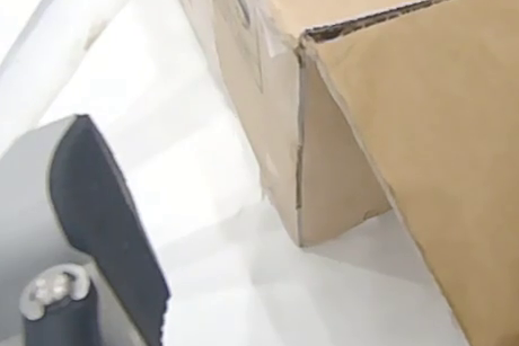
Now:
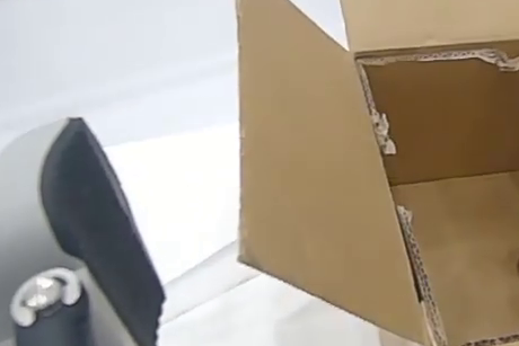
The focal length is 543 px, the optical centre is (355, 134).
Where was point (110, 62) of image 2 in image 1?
out of view
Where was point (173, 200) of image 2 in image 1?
out of view
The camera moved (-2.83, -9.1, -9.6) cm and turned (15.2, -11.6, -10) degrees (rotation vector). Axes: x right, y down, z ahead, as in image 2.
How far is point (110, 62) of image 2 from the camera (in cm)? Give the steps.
Same point in image 1: out of view, so can't triangulate
Depth by eye ≈ 165.0 cm
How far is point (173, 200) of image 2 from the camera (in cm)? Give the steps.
Same point in image 1: out of view, so can't triangulate
Depth by eye ≈ 50.4 cm
